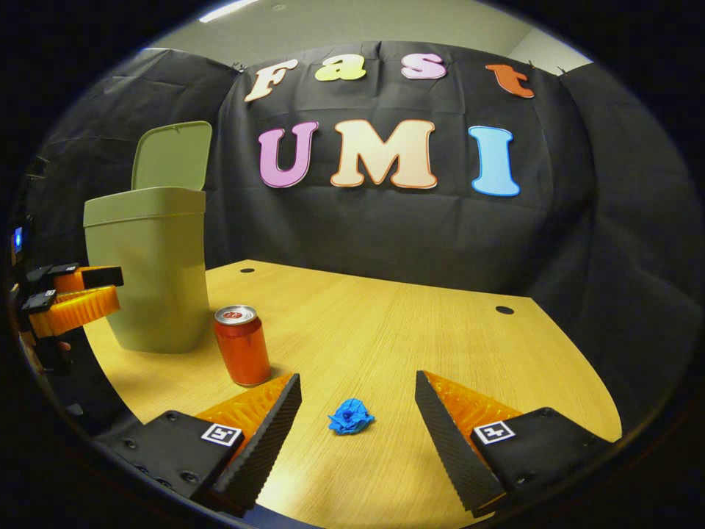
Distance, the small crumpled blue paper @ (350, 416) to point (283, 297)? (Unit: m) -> They're about 0.431m apart.
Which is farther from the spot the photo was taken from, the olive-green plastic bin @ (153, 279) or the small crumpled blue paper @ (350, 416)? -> the olive-green plastic bin
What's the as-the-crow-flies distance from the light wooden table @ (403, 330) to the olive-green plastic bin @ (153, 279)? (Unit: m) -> Approximately 0.432m.
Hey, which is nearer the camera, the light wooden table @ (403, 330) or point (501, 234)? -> The light wooden table @ (403, 330) is nearer.
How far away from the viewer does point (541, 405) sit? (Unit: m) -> 0.187m.
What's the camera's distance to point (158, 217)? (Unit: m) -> I'd estimate 0.238m.
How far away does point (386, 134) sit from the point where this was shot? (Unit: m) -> 0.693m or so.
